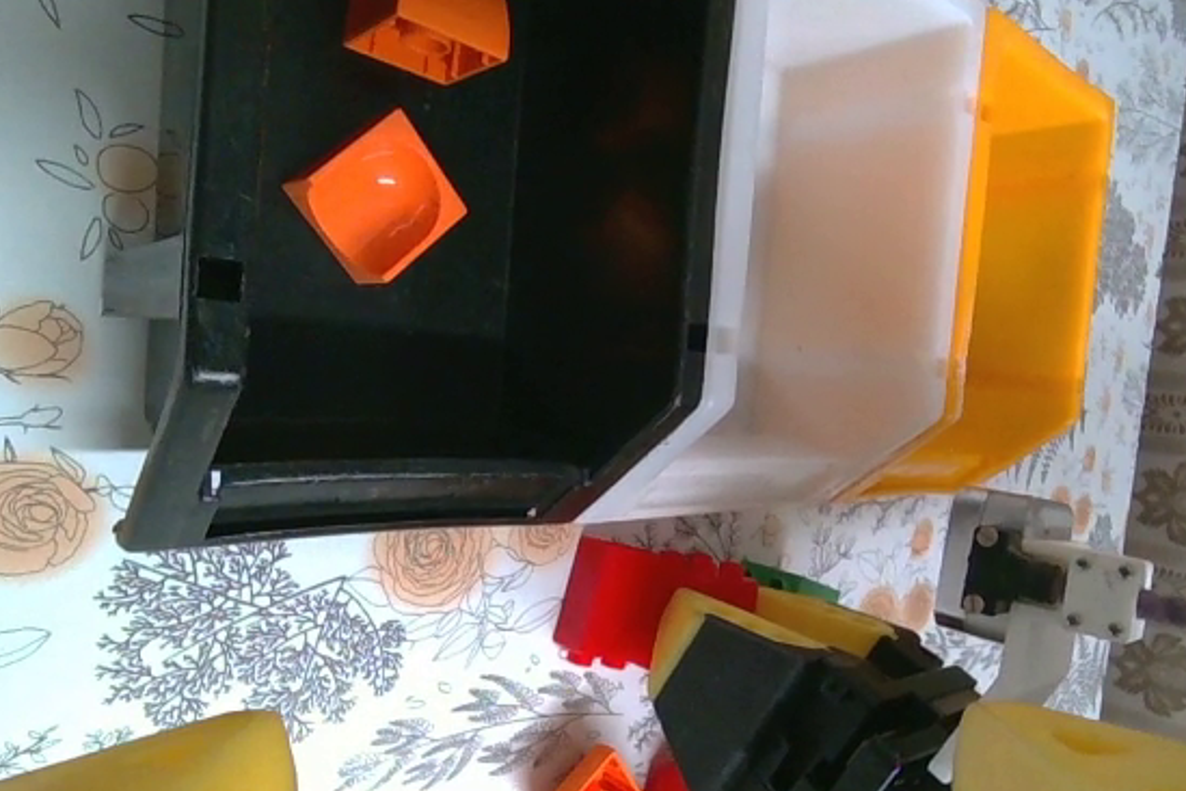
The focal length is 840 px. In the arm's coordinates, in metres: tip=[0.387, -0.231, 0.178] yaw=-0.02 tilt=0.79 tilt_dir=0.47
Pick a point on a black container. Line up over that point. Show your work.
Black container: pixel (482, 390)
Where the gripper would land: (249, 550)
Error right in the image ≈ 0.080 m
Error up in the image ≈ 0.032 m
Image right, in the arm's axes = (cos(yaw), sin(yaw)) = (cos(-0.02), sin(-0.02)) = (1.000, -0.020)
Image up, in the arm's axes = (-sin(yaw), cos(yaw)) = (0.020, 1.000)
Move = error right × image right + error up × image up = 0.080 × (1.000, -0.020) + 0.032 × (0.020, 1.000) = (0.081, 0.030) m
Goal = tip + move = (0.387, -0.231) + (0.081, 0.030) = (0.468, -0.201) m
Length of the move = √(0.081² + 0.030²) = 0.086 m
Lined up to begin with (within 0.02 m)? 0.086 ≥ 0.02, so no
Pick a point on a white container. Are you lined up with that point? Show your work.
White container: pixel (839, 260)
Where the gripper would land: (249, 550)
Error right in the image ≈ 0.209 m
Error up in the image ≈ 0.073 m
Image right, in the arm's axes = (cos(yaw), sin(yaw)) = (cos(-0.02), sin(-0.02)) = (1.000, -0.020)
Image up, in the arm's axes = (-sin(yaw), cos(yaw)) = (0.020, 1.000)
Move = error right × image right + error up × image up = 0.209 × (1.000, -0.020) + 0.073 × (0.020, 1.000) = (0.210, 0.069) m
Goal = tip + move = (0.387, -0.231) + (0.210, 0.069) = (0.597, -0.162) m
Length of the move = √(0.210² + 0.069²) = 0.221 m
Lined up (within 0.02 m)? 0.221 ≥ 0.02, so no
